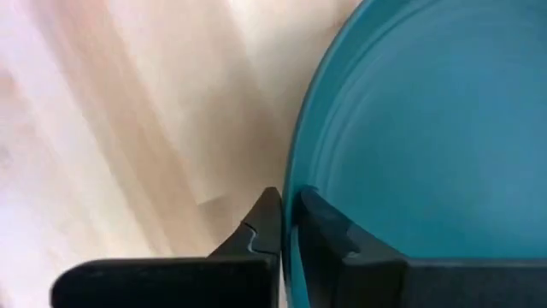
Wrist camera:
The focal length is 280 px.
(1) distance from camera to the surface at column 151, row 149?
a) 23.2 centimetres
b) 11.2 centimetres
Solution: b)
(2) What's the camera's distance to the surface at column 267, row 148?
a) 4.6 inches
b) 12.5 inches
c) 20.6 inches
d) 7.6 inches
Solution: a)
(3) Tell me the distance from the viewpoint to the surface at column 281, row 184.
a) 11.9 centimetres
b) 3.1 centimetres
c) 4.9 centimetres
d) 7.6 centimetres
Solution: a)
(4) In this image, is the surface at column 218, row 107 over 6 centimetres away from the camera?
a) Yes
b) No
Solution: a)
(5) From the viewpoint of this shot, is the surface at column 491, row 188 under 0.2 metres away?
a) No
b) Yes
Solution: b)
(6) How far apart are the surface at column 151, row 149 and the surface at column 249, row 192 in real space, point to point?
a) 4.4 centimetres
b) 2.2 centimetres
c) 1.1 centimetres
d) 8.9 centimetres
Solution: a)
